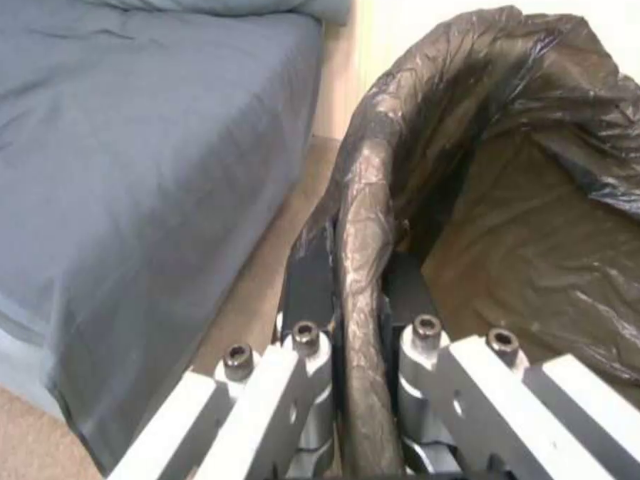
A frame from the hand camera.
direct distance point (183,196)–the dark brown bag liner at pixel (545,214) (inches):
14.1
direct distance point (204,128)–point (316,36) (inches):
16.2
direct distance point (484,358)–point (202,344) (inches):
23.5
